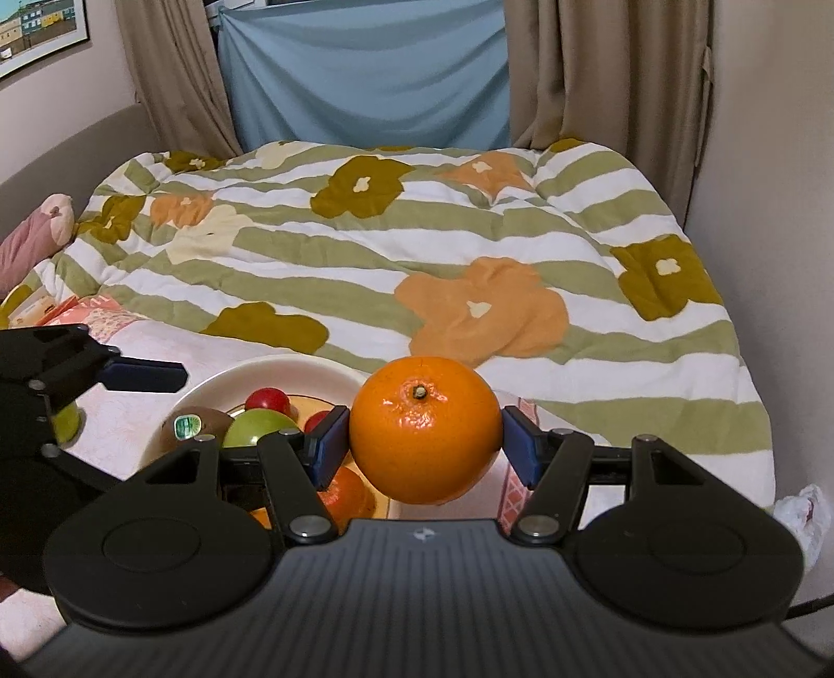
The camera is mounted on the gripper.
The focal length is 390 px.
Could you tell me how far apart the striped flowered quilt @ (548,271) and the large orange @ (424,418) really are? Tell me briefly.
approx 0.561 metres
Can you estimate how wide the large orange @ (424,418) actually is? Tell me briefly.
About 0.051 metres, judging by the image.
What is the depth value of the striped flowered quilt @ (548,271)? Tell me briefly.
I'd estimate 0.626 metres.
